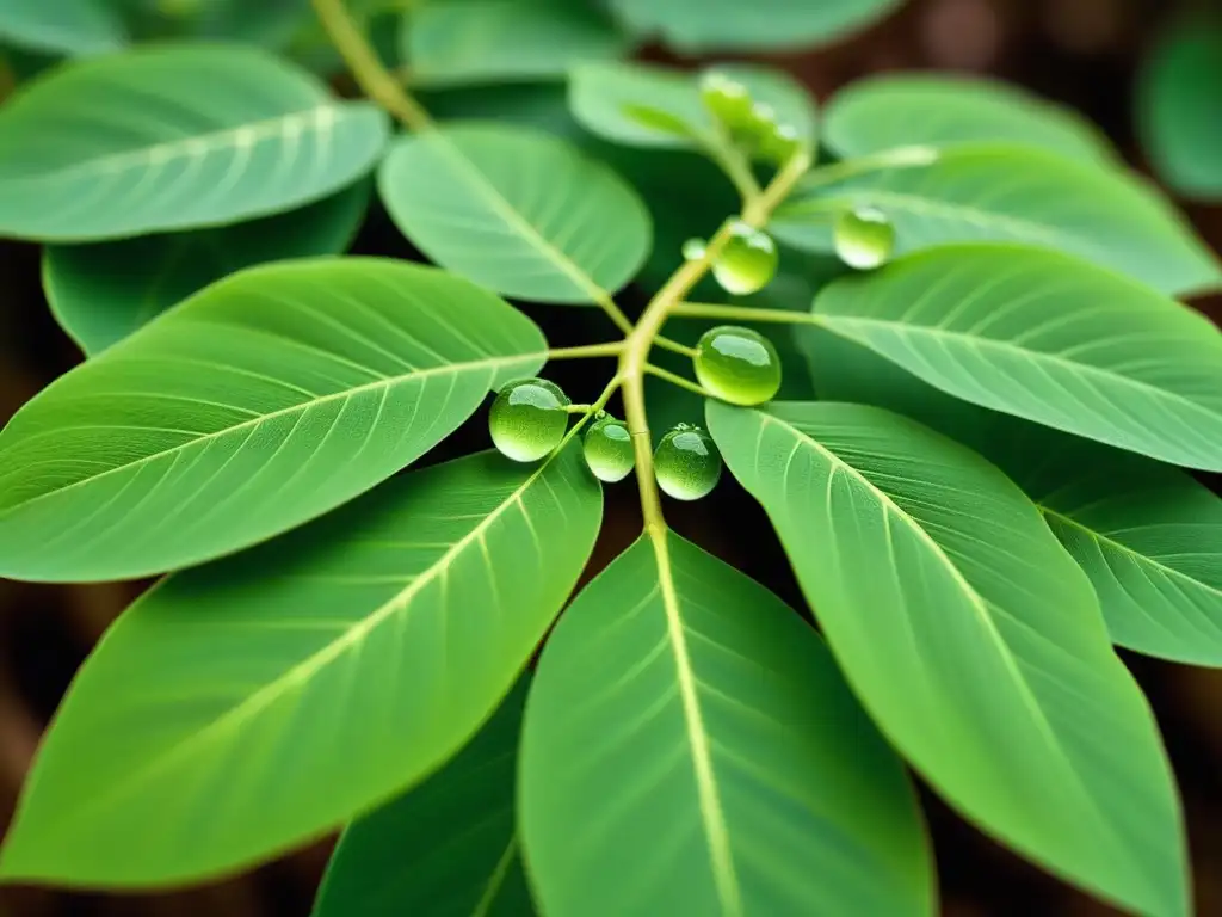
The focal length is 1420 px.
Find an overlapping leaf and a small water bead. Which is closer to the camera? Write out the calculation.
Overlapping leaf: pixel (516, 211), depth ~ 15.1 cm
Small water bead: pixel (528, 418), depth ~ 12.0 cm
Comparison: 12.0 < 15.1
Closer to the camera: small water bead
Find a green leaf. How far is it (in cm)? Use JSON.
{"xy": [183, 264], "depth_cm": 15.2}
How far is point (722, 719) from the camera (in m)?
0.106
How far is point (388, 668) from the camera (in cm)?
10.5
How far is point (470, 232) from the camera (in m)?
0.147
